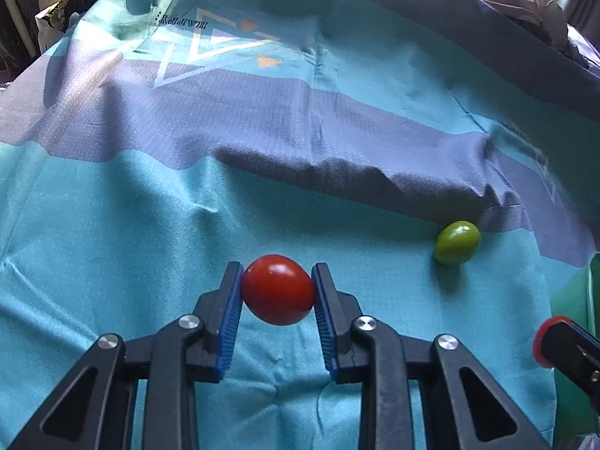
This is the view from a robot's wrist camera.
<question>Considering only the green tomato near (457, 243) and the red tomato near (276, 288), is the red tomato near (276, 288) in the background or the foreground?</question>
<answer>the foreground</answer>
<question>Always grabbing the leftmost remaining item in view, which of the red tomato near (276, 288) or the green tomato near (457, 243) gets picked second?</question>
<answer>the green tomato</answer>
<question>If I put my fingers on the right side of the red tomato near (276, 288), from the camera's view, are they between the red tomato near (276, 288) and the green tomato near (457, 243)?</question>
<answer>yes</answer>
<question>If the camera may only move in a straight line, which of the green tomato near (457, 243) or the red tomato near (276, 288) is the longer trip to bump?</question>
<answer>the green tomato</answer>
